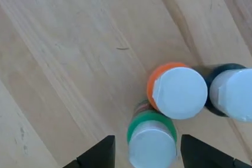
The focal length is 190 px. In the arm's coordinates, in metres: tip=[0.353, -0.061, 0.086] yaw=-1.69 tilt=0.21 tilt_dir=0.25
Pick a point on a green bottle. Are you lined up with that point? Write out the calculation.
Green bottle: pixel (152, 143)
Going straight down, the gripper lands at: (146, 141)
Offset right in the picture ≈ 0.002 m
Offset up in the picture ≈ 0.002 m
Picture right, in the arm's axes = (cos(yaw), sin(yaw)) = (cos(-1.69), sin(-1.69)) = (-0.119, -0.993)
Picture up, in the arm's axes = (-sin(yaw), cos(yaw)) = (0.993, -0.119)
Move = offset right * picture right + offset up * picture up = 0.002 * (-0.119, -0.993) + 0.002 * (0.993, -0.119) = (0.002, -0.002) m
Goal = tip + move = (0.353, -0.061) + (0.002, -0.002) = (0.355, -0.063) m
Distance to move = sqrt(0.002^2 + (-0.002)^2) = 0.003 m
Lined up (within 0.02 m)? 0.003 < 0.02, so yes
